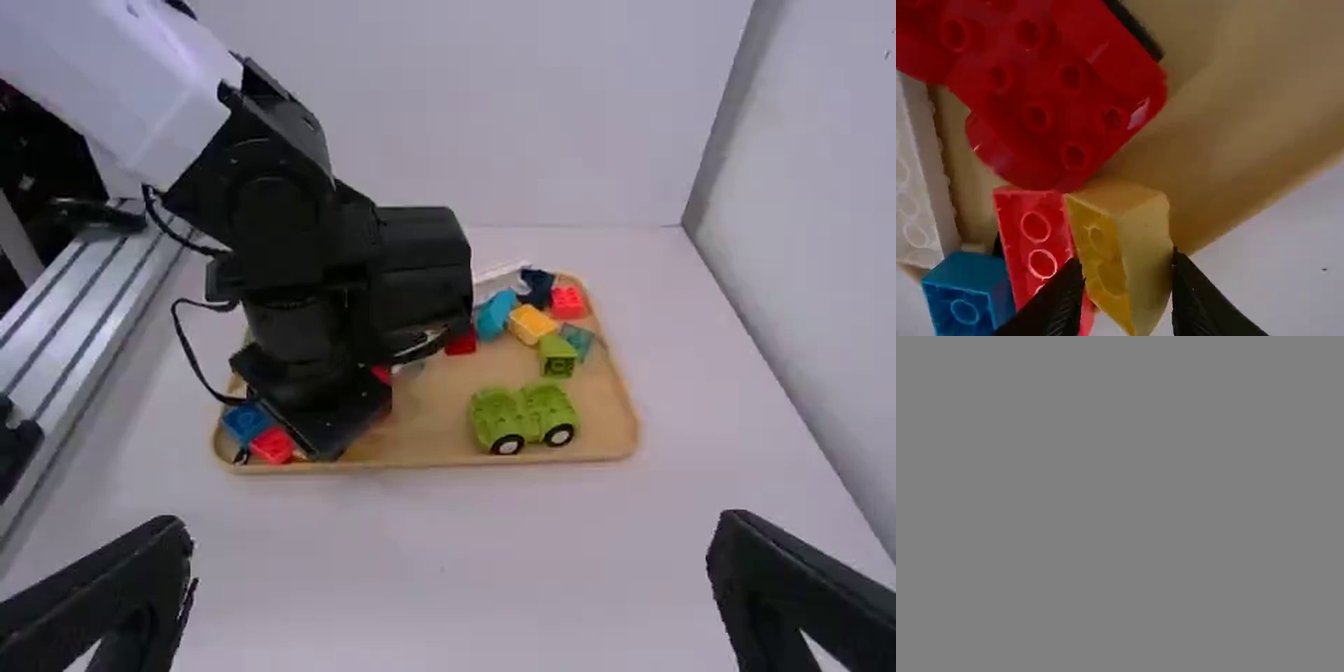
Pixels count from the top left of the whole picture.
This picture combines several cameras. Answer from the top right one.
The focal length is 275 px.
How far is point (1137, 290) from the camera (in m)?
0.082
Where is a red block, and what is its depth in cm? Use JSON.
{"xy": [1035, 244], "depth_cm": 10.0}
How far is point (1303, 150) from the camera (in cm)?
9.4
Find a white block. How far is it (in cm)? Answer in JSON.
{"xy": [917, 203], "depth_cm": 11.4}
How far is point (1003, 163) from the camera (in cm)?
7.9
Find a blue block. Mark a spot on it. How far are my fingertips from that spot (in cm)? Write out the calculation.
Where the fingertips would meet: pixel (1127, 269), depth: about 9.5 cm
Blue block: pixel (966, 288), depth: about 10.4 cm
Forward = object depth - fingertip depth = 10.4 - 9.5 = 0.9 cm
Right of the fingertips: about -6.2 cm
Down from the fingertips: about 1.0 cm
Distance = sqrt(forward^2 + right^2 + down^2) = sqrt(0.9^2 + (-6.2)^2 + 1.0^2) = 6.3 cm
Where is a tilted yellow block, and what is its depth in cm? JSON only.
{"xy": [1148, 252], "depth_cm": 8.3}
